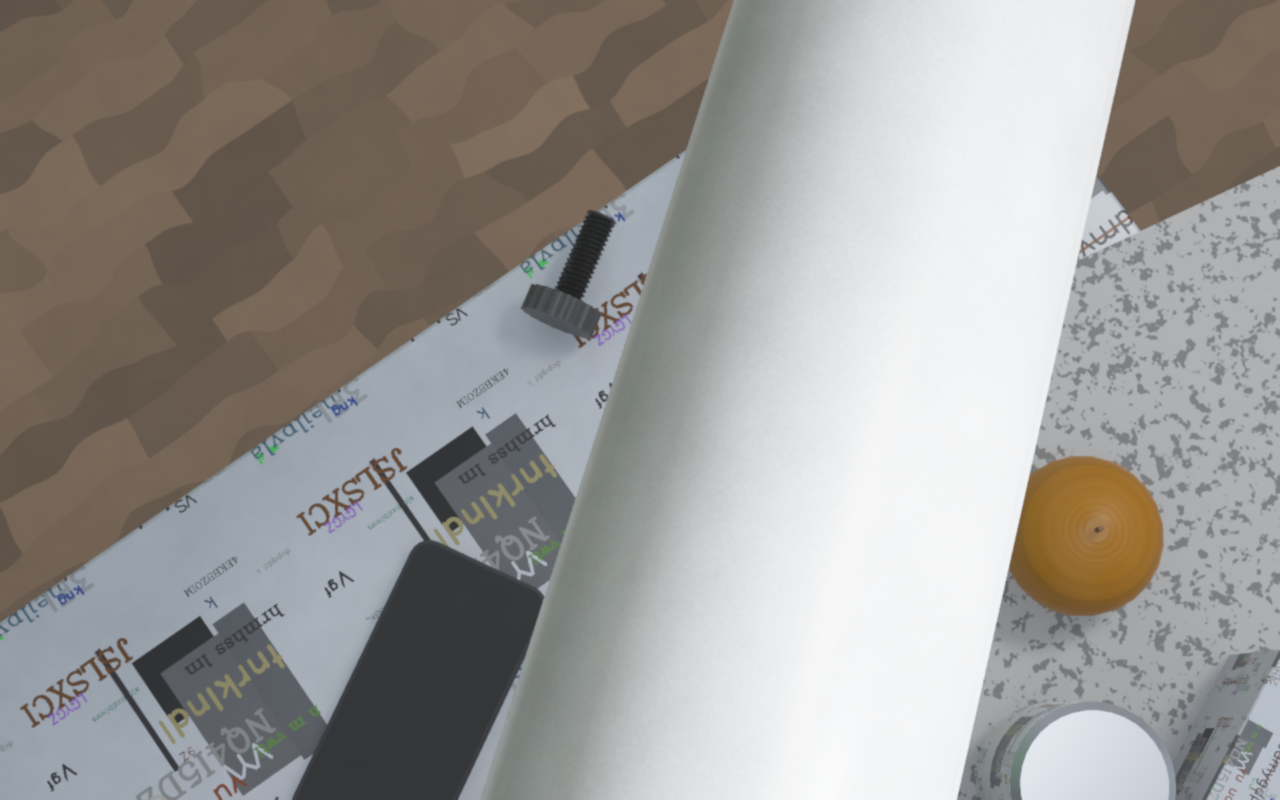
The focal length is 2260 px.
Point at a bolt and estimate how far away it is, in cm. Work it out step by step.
Position in the image: (573, 283)
Endpoints: (554, 327), (602, 214)
Size in the image = sqrt((602 - 554)^2 + (327 - 214)^2) = 123 px
Physical size: about 6.2 cm
Distance = focal length * physical size / size in the image = 2260 * 6.2 / 123 = 113.9 cm
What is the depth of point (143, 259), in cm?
183.0
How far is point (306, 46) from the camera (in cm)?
185.5
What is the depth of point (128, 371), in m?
1.82
